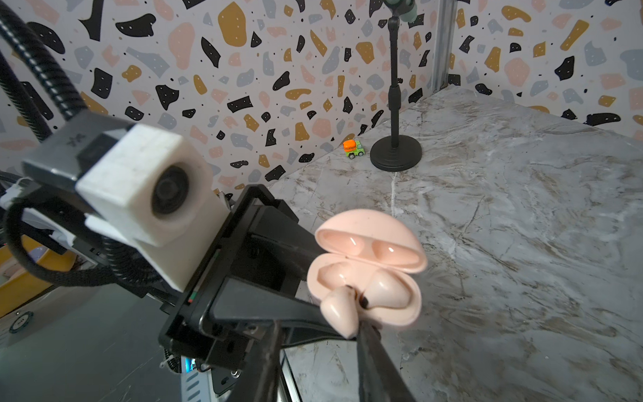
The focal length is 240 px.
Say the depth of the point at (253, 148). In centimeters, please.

60.1

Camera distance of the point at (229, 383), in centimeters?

31.8

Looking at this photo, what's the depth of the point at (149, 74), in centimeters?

43.8

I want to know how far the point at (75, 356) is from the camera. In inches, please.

15.8

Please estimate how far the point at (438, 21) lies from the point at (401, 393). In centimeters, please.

83.2

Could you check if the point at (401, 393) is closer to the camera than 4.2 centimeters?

nope

